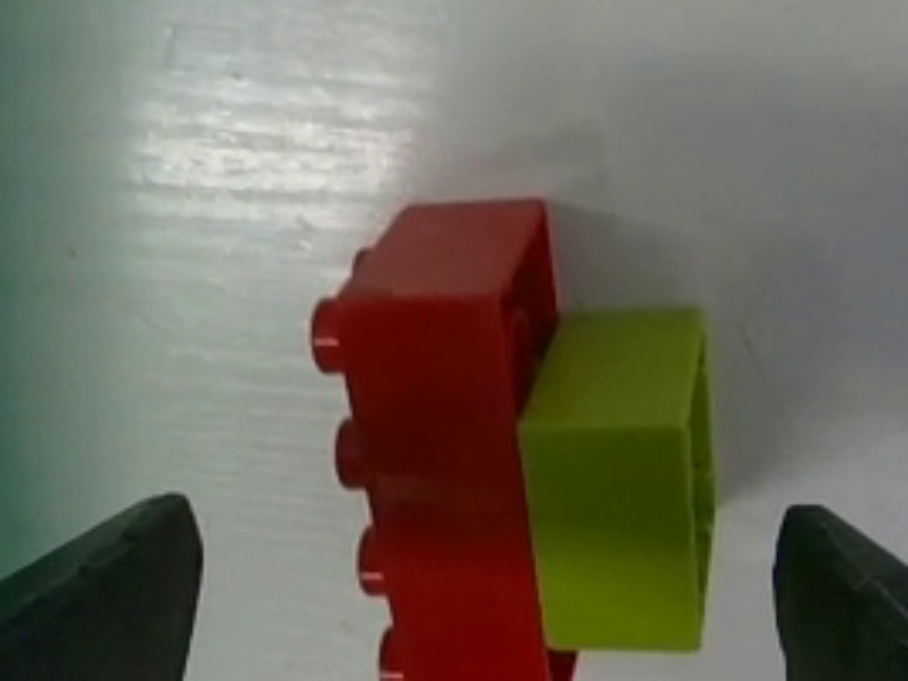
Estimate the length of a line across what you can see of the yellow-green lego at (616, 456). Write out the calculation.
Real span ~ 4.2 cm
Opposite edges: (611, 311), (624, 650)
Span in the image = sqrt((624 - 611)**2 + (650 - 311)**2) = 339 px
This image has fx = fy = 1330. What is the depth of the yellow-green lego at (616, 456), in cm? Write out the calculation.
Depth = focal length * real span / span in the image = 1330 * 4.2 / 339 = 16.5 cm
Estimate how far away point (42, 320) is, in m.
0.192
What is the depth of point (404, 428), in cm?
15.3
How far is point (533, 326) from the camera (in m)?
0.161
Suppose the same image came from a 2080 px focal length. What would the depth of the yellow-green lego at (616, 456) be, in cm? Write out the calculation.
Depth = focal length * real span / span in the image = 2080 * 4.2 / 339 = 25.8 cm
